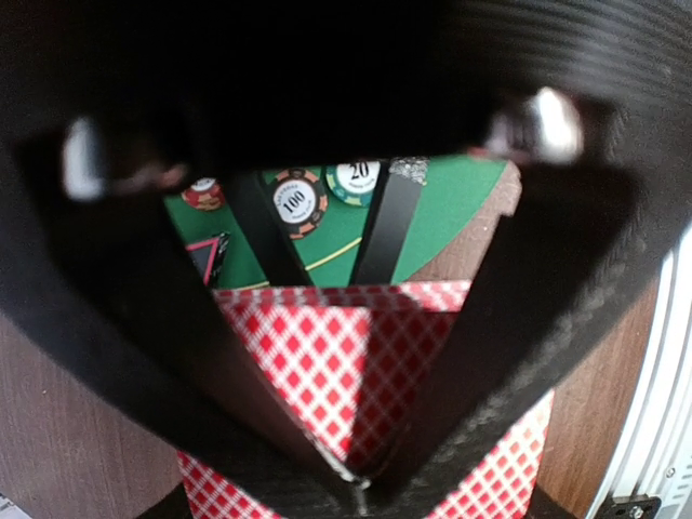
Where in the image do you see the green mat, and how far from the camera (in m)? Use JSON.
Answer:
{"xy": [443, 211], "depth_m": 0.218}

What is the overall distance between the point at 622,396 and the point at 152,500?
15.84 inches

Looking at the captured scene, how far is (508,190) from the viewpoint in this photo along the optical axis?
0.215 metres

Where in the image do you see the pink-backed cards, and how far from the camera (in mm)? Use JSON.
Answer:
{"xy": [314, 356], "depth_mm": 49}

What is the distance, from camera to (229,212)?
0.229m

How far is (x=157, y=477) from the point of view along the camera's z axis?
247mm

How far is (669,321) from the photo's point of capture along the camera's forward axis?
0.206 m

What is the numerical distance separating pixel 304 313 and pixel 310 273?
0.588 ft

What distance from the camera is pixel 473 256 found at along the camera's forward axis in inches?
8.66

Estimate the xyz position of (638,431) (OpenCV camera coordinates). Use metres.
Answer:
(0.227, 0.129, 0.210)

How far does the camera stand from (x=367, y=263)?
105 millimetres

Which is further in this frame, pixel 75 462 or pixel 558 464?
pixel 75 462

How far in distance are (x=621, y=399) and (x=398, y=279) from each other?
19.7 cm

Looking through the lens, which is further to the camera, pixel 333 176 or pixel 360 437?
pixel 333 176

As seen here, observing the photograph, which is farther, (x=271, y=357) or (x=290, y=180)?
(x=290, y=180)

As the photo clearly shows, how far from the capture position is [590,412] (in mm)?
215

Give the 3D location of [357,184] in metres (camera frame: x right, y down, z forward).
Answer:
(0.001, -0.051, 0.211)

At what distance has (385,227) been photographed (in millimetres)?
103
